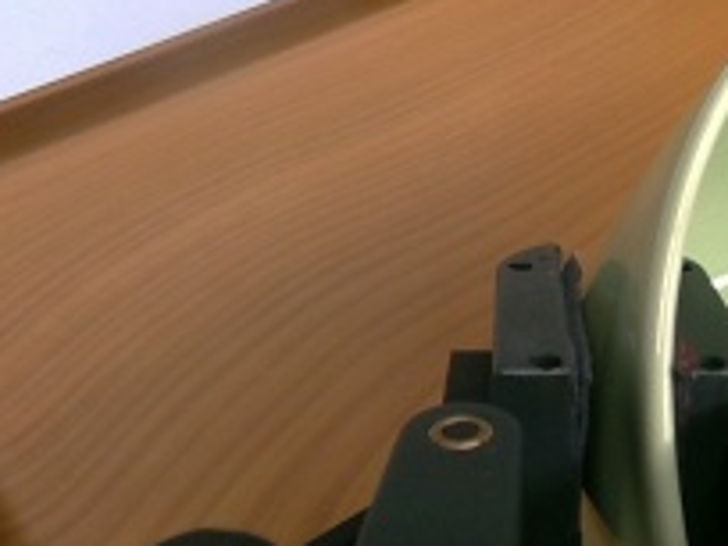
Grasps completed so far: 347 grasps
Q: camera to point column 244, row 276 distance pls
Use cm.
A: 18.8
Q: Guess how far point column 301, row 540 is from the lens. Use cm.
A: 17.0
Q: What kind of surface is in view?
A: It is a brown wood-grain surface, like a tabletop.
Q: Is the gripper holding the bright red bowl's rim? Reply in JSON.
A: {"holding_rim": true, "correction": "The bowl-like object is pale green, not bright red."}
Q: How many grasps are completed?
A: 347 grasps
Q: I'd like to know which is nearer the camera: point column 583, row 33 or the spot @ column 205, row 205.
A: spot @ column 205, row 205
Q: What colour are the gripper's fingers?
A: The gripper's fingers are black.
Q: Determine whether point column 512, row 405 or point column 287, row 258 is closer to the camera.
A: point column 512, row 405
